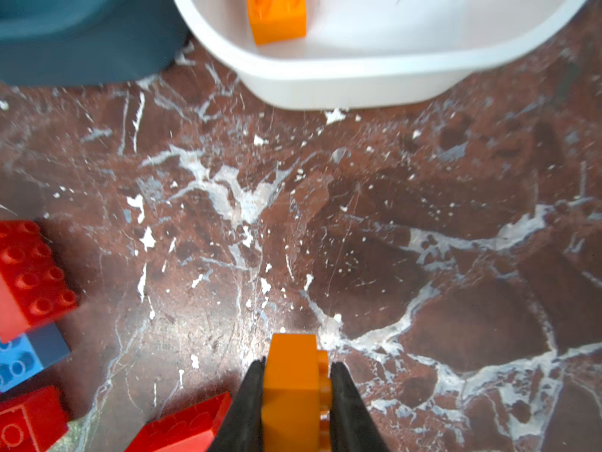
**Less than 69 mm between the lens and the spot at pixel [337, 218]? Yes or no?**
no

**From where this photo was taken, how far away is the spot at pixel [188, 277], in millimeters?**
The spot at pixel [188, 277] has a depth from the camera of 166 mm.

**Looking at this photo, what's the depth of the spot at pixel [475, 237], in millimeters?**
The spot at pixel [475, 237] appears at a camera distance of 163 mm.

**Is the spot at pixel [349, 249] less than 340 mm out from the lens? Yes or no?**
yes

